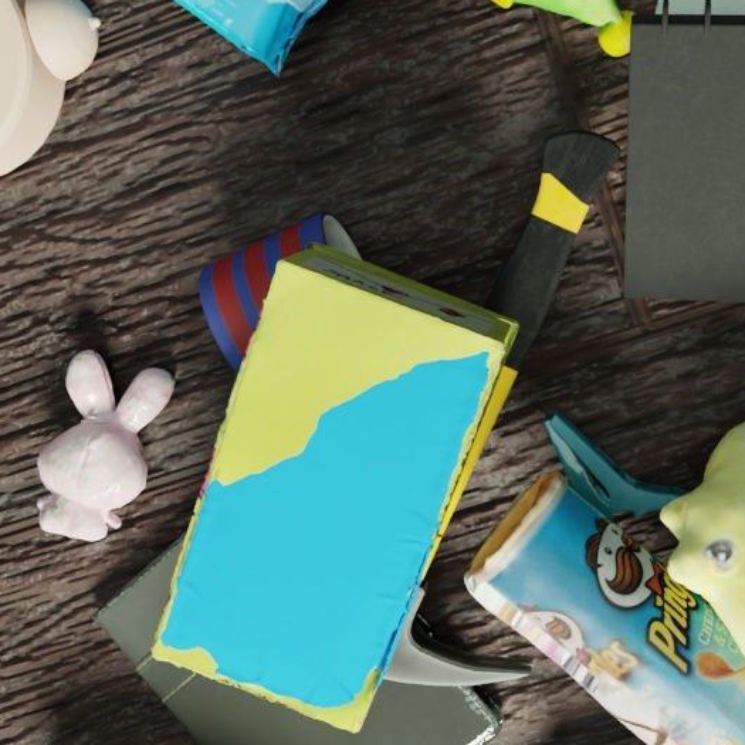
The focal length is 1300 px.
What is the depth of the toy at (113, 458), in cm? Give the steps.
Opposite edges: (103, 358), (50, 534)
Actual span ≈ 10.8 cm
Apparent span = sqrt((103 - 50)^2 + (534 - 358)^2) = 184 px
Distance = focal length * actual span / apparent span = 1300 * 10.8 / 184 = 76.3 cm
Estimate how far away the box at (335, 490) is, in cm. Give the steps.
Opposite edges: (406, 277), (255, 694)
Actual span ≈ 22.6 cm
Apparent span = sqrt((406 - 255)^2 + (694 - 277)^2) = 443 px
Distance = focal length * actual span / apparent span = 1300 * 22.6 / 443 = 66.3 cm
